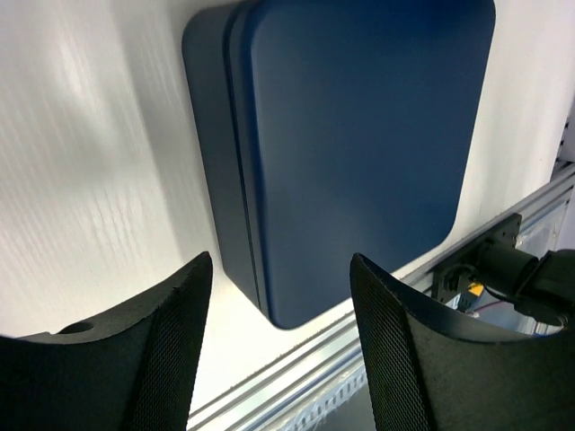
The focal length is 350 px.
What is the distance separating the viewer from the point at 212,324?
266mm

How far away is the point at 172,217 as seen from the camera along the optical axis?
0.712 ft

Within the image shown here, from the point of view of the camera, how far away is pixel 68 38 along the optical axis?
158 mm

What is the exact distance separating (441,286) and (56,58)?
0.451 meters

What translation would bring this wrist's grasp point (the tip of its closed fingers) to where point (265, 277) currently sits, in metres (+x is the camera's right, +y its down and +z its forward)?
(-0.009, 0.015, 0.046)

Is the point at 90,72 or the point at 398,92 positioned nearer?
the point at 90,72

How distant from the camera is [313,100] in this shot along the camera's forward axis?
16.5cm

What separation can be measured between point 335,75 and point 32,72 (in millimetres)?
136

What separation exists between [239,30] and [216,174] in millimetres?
84

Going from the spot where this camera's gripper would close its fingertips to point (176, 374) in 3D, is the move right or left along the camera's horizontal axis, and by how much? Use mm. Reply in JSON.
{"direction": "left", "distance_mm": 28}

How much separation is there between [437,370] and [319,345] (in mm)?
308

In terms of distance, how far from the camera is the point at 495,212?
0.491 m

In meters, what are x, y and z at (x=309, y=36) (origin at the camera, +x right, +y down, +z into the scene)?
(0.009, -0.079, 0.152)

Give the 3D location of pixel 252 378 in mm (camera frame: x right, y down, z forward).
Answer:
(-33, 144, 314)

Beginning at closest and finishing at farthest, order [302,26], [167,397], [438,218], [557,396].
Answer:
[557,396], [167,397], [302,26], [438,218]

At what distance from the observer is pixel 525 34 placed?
373 millimetres

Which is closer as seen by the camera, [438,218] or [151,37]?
[151,37]

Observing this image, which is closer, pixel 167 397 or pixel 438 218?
pixel 167 397

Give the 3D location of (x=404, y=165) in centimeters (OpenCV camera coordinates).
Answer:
(7.3, -3.3, 22.1)

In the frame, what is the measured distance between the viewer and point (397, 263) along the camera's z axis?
260mm

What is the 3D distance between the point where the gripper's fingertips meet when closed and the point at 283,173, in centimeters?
4.5

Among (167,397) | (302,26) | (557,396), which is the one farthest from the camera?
(302,26)

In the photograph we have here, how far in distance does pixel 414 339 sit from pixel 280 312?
13.9 cm

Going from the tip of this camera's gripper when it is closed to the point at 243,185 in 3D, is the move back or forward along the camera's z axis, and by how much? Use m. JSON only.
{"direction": "forward", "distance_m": 0.030}

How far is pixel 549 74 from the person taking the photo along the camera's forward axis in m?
0.437

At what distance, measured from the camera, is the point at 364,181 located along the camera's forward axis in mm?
205

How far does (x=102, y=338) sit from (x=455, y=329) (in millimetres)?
67
